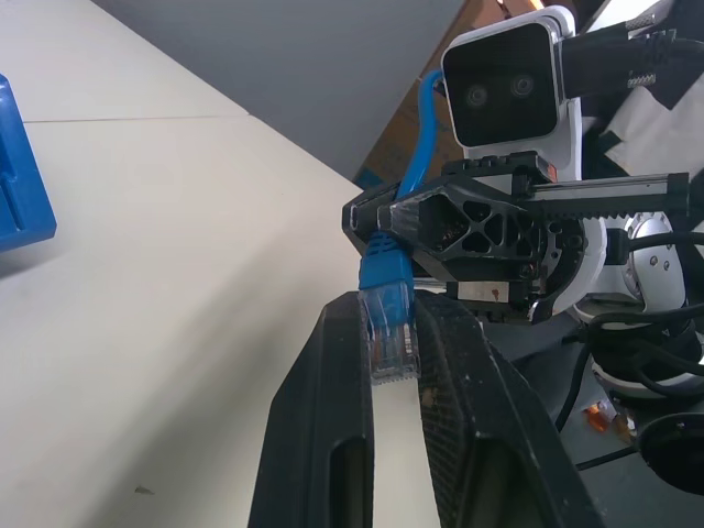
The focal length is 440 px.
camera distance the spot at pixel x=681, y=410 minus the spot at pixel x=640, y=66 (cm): 12.2
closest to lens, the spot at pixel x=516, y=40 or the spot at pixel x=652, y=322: spot at pixel x=516, y=40
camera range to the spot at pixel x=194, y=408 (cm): 19.4
